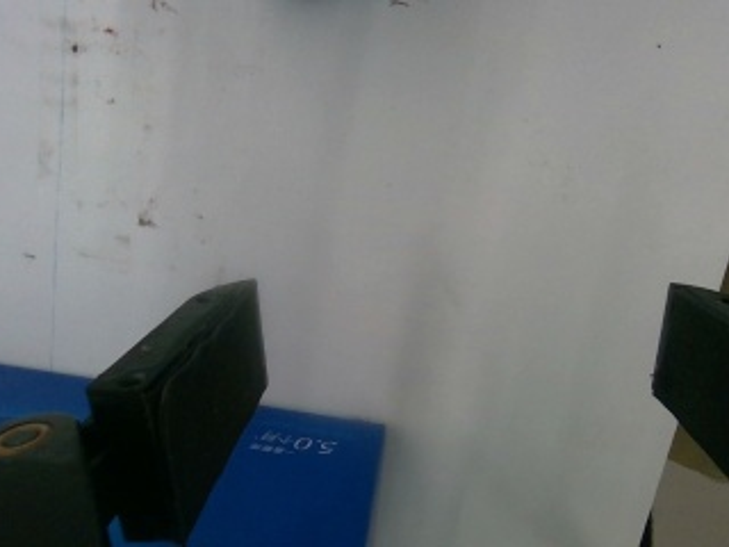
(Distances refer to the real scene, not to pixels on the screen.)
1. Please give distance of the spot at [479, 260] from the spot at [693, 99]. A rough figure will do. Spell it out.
eleven centimetres
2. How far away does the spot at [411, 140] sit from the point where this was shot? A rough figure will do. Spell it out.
twenty-one centimetres
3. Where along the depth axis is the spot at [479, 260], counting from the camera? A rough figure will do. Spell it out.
twenty-two centimetres
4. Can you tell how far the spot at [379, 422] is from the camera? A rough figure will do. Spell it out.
twenty-three centimetres
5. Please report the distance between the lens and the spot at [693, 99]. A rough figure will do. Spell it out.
nineteen centimetres
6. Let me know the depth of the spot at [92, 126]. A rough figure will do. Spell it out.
twenty-two centimetres
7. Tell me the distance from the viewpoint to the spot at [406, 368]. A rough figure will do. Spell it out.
twenty-three centimetres
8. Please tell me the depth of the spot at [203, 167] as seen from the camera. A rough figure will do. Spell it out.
twenty-two centimetres
